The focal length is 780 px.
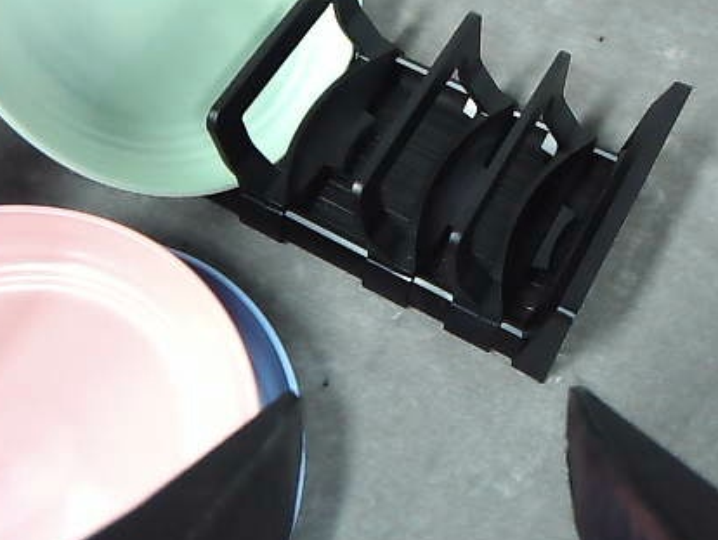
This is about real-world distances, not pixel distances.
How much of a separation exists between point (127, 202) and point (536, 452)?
8.88 inches

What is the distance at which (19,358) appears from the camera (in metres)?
0.356

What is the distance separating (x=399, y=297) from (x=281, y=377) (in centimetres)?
6.4

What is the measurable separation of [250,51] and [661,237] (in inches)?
8.58

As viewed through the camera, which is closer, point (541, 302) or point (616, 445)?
point (616, 445)

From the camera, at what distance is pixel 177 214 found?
0.387 metres

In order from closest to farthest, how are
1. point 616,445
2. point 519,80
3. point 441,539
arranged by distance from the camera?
point 616,445
point 441,539
point 519,80

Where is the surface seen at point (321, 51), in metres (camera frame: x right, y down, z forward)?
(-0.018, -0.108, 0.383)

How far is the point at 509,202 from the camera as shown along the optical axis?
350 mm

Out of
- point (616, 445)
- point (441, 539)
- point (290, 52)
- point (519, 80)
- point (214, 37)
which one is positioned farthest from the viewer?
point (519, 80)

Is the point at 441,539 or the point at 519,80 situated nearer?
the point at 441,539

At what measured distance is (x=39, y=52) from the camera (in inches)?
12.36

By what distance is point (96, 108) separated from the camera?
0.332 meters

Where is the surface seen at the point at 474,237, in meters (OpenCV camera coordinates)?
(0.049, -0.014, 0.331)

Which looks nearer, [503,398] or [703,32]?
[503,398]

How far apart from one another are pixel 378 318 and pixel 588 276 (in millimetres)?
112

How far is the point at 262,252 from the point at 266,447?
277mm

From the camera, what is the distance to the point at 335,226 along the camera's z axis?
1.166 ft

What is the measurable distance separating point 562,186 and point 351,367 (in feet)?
0.417

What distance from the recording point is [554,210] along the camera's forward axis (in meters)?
0.354

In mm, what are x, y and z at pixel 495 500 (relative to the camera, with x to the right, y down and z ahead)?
(56, 95, 324)

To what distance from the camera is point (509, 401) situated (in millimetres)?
340

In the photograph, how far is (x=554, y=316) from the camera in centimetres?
28.0
